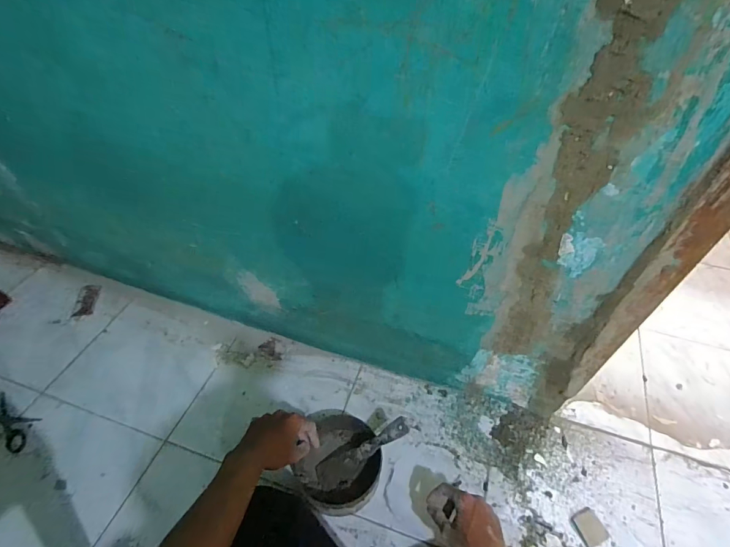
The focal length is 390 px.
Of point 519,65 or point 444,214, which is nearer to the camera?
point 519,65

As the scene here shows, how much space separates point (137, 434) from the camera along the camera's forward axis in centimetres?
73.9

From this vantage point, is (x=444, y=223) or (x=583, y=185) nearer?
(x=583, y=185)

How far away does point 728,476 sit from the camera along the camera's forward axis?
676 mm

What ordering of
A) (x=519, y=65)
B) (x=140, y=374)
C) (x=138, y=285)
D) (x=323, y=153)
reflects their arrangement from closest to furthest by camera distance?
(x=519, y=65) → (x=323, y=153) → (x=140, y=374) → (x=138, y=285)

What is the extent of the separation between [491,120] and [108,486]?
838mm

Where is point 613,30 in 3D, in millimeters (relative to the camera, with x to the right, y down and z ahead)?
(206, -199, 321)

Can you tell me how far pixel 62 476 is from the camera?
69.5 cm

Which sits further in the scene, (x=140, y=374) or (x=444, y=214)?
(x=140, y=374)

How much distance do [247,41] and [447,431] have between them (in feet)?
2.32

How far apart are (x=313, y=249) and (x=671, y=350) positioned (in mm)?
849

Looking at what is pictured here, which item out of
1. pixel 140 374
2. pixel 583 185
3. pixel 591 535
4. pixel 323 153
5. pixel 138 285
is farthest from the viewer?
pixel 138 285

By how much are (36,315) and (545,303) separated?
1096 millimetres

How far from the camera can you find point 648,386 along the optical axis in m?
0.80

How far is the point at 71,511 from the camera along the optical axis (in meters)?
0.65

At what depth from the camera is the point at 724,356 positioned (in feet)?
2.78

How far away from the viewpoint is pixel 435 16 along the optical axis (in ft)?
1.19

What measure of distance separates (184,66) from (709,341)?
117.8 cm

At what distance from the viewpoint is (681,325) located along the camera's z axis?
0.89m

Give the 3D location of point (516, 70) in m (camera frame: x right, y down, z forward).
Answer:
(0.143, -0.190, 0.367)

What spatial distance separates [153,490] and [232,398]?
7.89 inches

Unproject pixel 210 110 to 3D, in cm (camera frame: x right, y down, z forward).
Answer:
(-20.0, -21.2, 52.4)

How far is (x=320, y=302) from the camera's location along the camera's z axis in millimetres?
740
